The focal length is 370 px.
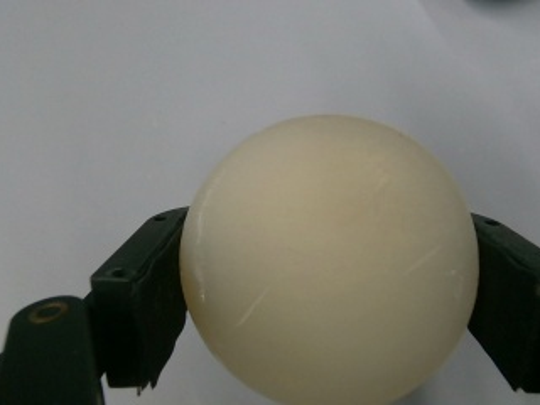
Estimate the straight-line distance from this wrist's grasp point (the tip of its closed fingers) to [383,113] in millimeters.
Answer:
66

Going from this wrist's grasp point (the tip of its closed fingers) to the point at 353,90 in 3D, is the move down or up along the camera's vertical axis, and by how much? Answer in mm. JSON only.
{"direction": "up", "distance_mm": 54}

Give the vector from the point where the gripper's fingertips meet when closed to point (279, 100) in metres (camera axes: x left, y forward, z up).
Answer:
(0.009, 0.045, 0.050)

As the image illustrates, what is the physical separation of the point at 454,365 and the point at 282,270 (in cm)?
9.7

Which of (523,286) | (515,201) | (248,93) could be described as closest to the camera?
(523,286)

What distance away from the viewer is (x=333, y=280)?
6.2cm

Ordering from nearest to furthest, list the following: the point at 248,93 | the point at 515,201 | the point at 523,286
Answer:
the point at 523,286
the point at 515,201
the point at 248,93

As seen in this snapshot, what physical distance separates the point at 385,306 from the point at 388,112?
0.353ft

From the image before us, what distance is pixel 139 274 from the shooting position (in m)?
0.060

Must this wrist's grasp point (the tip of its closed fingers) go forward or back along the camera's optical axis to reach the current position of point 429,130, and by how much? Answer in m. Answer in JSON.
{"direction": "forward", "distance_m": 0.033}

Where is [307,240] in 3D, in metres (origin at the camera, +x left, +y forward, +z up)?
(-0.007, 0.063, -0.007)

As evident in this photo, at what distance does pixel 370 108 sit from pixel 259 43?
0.059 metres

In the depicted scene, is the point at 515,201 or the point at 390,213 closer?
the point at 390,213

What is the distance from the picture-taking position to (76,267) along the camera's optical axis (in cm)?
15.1

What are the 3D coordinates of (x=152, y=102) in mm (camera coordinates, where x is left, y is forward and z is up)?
(52, 165, 45)

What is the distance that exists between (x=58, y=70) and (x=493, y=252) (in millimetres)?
194

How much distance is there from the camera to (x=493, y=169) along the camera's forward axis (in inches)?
5.42

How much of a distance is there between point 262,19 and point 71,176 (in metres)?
0.110

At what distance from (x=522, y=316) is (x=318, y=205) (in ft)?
0.132

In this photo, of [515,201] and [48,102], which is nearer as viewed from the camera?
[515,201]

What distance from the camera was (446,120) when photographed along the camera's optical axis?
5.71 inches

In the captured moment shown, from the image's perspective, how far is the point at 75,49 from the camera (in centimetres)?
17.8

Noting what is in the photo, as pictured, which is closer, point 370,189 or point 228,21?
point 370,189

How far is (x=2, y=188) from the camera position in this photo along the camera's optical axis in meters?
0.165

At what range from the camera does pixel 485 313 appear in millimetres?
73

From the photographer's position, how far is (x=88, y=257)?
0.497ft

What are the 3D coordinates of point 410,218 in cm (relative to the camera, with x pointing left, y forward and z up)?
(-2.5, 6.4, -0.3)
